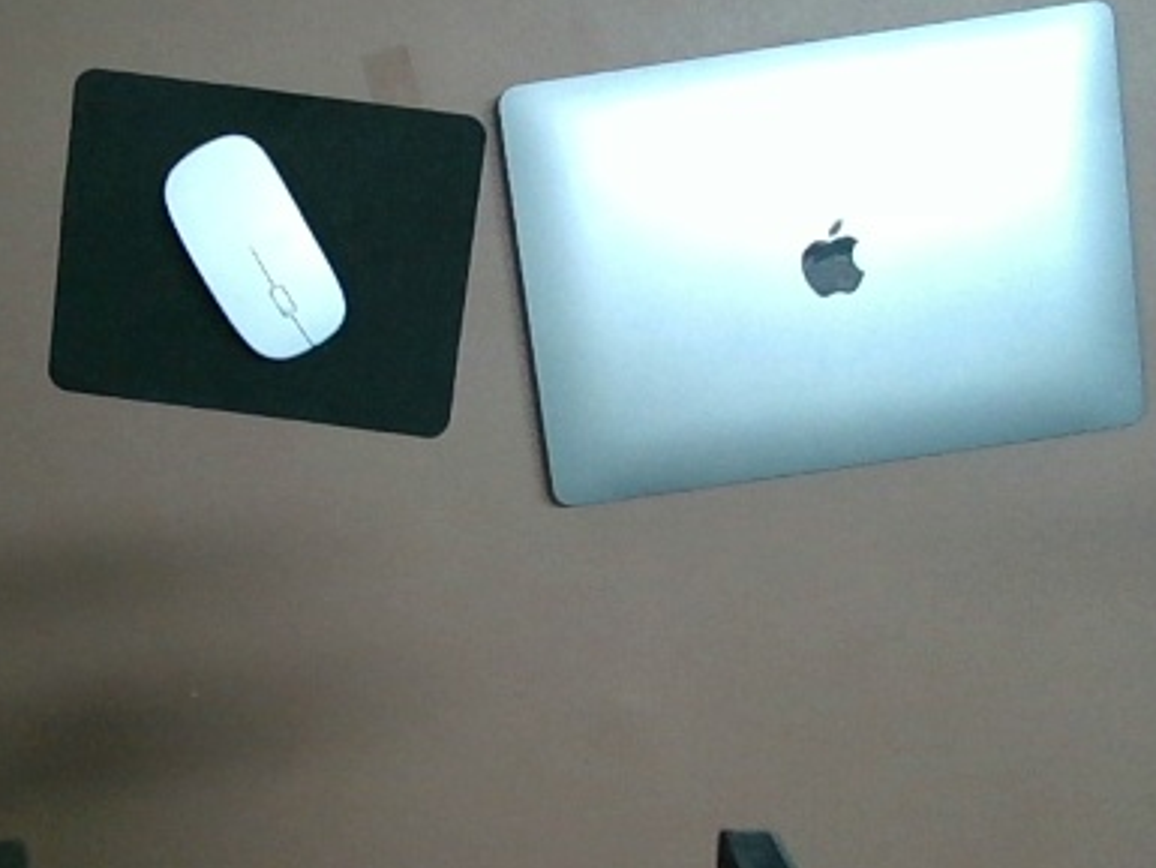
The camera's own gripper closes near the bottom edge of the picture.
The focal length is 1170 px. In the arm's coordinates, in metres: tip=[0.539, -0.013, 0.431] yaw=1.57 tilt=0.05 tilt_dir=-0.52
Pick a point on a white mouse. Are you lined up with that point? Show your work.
White mouse: pixel (241, 226)
Going straight down, the gripper lands at: (455, 431)
Offset right in the picture ≈ -0.101 m
Offset up in the picture ≈ 0.105 m
Picture right, in the arm's axes = (cos(yaw), sin(yaw)) = (cos(1.57), sin(1.57)) = (0.001, 1.000)
Picture up, in the arm's axes = (-sin(yaw), cos(yaw)) = (-1.000, 0.001)
Move = offset right × picture right + offset up × picture up = -0.101 × (0.001, 1.000) + 0.105 × (-1.000, 0.001) = (-0.105, -0.101) m
Target = tip + move = (0.539, -0.013) + (-0.105, -0.101) = (0.434, -0.114) m
Length of the move = √((-0.105)² + (-0.101)²) = 0.146 m
Lined up (within 0.02 m)? 0.146 ≥ 0.02, so no
